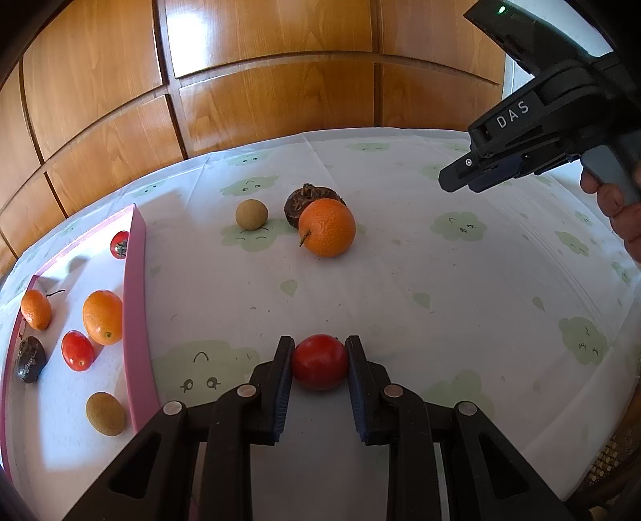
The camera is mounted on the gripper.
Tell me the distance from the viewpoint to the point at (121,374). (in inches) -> 4.2 in
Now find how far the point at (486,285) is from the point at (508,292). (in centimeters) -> 2.0 cm
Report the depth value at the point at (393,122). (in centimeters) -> 42.7 cm
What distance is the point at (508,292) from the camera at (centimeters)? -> 14.0 cm
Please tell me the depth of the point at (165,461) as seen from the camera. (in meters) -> 0.040 m
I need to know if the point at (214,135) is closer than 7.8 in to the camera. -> no
